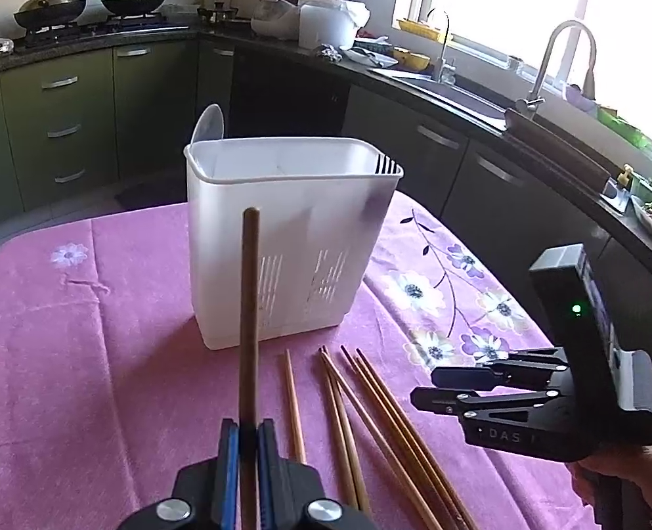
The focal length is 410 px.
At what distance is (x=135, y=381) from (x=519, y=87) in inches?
59.84

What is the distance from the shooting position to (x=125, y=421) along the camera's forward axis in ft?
0.807

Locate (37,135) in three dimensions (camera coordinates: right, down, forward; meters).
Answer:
(-1.108, -0.584, 1.270)

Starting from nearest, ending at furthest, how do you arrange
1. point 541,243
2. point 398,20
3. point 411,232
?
point 411,232, point 541,243, point 398,20

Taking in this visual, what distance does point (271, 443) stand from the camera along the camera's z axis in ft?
0.323

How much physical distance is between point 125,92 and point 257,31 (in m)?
0.604

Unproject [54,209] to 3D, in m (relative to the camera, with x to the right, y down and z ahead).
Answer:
(-1.186, -0.300, 1.509)

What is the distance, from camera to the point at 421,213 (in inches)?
23.47

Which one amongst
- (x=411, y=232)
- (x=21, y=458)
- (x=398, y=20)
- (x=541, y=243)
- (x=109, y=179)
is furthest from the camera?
(x=109, y=179)

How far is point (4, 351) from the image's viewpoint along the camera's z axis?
25.7cm

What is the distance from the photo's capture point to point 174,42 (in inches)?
58.23

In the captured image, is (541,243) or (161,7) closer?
(541,243)

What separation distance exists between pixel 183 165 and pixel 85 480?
1.912m

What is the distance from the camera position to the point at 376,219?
0.295m

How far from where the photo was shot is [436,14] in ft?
4.741

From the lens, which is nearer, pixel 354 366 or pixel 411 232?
pixel 354 366

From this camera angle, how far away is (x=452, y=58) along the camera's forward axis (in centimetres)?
136.2

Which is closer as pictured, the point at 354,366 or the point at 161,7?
the point at 354,366

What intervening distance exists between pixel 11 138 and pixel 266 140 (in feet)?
5.050

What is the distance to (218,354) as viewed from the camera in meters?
0.314

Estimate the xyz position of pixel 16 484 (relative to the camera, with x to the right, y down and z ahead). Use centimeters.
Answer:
(-20.3, 14.2, 18.0)

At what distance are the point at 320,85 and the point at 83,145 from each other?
3.387 feet

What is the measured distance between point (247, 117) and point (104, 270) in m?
1.301
